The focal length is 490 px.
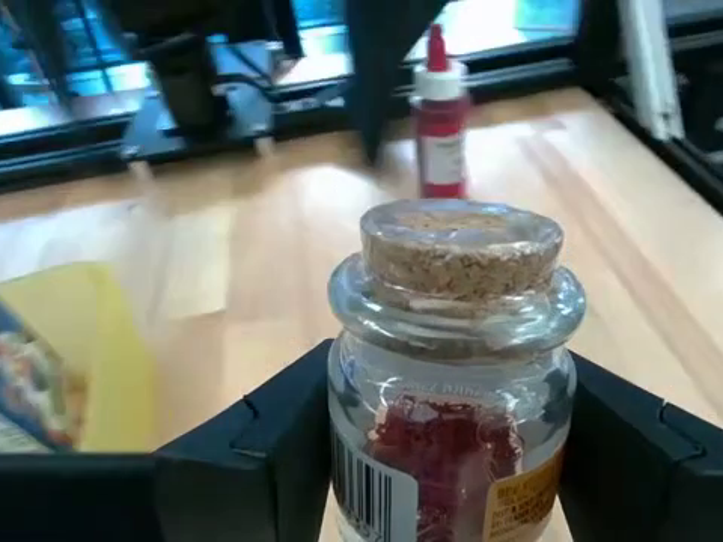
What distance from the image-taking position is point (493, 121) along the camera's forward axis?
1.400 feet

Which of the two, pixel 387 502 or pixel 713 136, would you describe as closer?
pixel 387 502

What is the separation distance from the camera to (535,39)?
47.6 centimetres

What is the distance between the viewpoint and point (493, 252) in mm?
64

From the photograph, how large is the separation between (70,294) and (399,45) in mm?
229

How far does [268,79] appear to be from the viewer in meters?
0.474

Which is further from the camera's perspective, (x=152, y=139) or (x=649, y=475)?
(x=152, y=139)

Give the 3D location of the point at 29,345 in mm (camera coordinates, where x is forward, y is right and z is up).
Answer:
(237, -156, -35)

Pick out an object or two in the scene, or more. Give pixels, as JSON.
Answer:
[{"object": "small glass jar", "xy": [454, 378]}]

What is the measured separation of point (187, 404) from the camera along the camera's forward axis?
262mm

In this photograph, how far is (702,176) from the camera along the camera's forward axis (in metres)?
0.334

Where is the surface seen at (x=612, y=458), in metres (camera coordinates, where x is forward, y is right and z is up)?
(0.068, 0.036, -0.027)

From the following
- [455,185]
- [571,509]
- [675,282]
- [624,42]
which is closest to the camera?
[571,509]

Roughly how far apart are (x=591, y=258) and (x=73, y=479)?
310 mm

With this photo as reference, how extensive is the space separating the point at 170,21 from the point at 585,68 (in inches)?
13.98

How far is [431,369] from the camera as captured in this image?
0.224 ft

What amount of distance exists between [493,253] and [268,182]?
356mm

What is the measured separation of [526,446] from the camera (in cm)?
6.9
